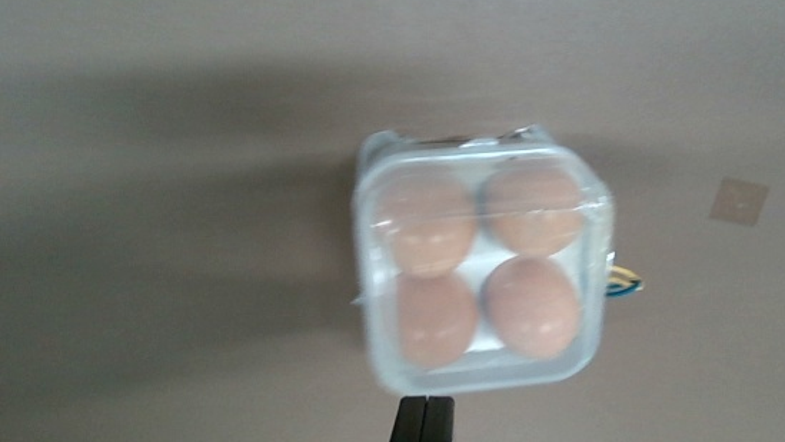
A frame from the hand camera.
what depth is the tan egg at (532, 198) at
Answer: The depth is 21.8cm.
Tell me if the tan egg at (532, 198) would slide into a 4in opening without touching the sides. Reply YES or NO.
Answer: YES.
